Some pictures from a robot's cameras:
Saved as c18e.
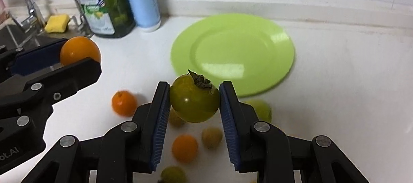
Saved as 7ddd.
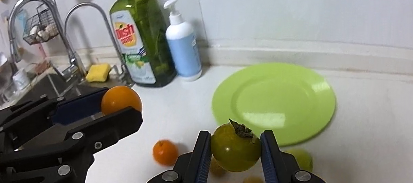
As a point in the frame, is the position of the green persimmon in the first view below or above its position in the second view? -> Above.
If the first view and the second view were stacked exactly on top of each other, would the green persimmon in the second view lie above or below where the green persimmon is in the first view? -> Below.
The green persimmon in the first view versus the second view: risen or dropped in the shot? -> Risen.
